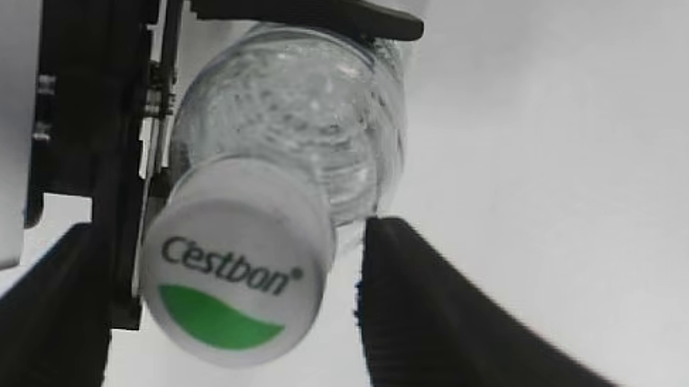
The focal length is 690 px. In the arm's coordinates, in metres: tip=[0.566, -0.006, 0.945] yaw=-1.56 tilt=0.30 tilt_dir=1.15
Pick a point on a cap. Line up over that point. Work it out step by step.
Cap: at (236, 275)
Spot straight below the gripper: (236, 271)
Gap right in the image ≈ 0.002 m
Gap up in the image ≈ 0.005 m
Image right, in the arm's axes = (cos(yaw), sin(yaw)) = (cos(-1.56), sin(-1.56)) = (0.011, -1.000)
Image up, in the arm's axes = (-sin(yaw), cos(yaw)) = (1.000, 0.011)
Move = gap right × image right + gap up × image up = 0.002 × (0.011, -1.000) + 0.005 × (1.000, 0.011) = (0.005, -0.002) m
New position = tip + move = (0.566, -0.006) + (0.005, -0.002) = (0.571, -0.008) m
Length of the move = √(0.005² + (-0.002)²) = 0.005 m
Lined up before moving (within 0.02 m)? 0.005 < 0.02, so yes
